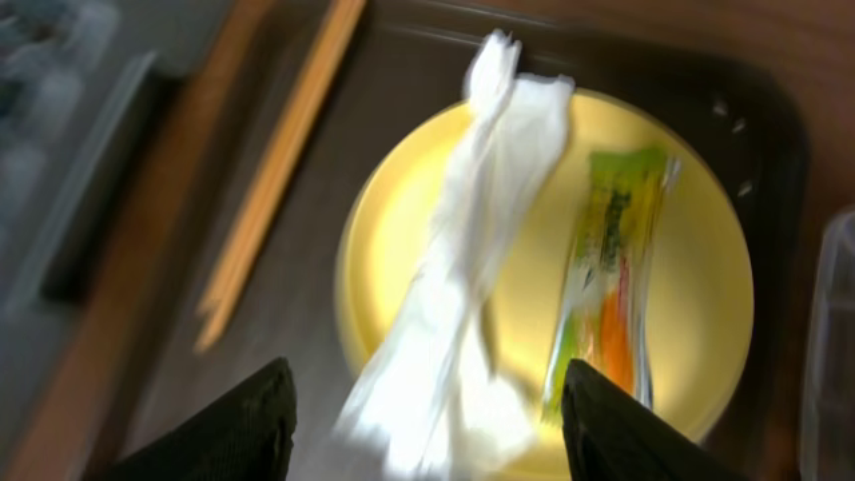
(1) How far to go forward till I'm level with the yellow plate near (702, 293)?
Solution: 10.1 cm
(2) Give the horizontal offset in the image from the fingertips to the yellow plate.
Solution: 12.9 cm to the right
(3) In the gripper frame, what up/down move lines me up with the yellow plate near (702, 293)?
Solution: 3.5 cm down
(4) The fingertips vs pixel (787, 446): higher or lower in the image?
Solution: higher
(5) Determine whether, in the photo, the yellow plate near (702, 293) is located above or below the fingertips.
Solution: above
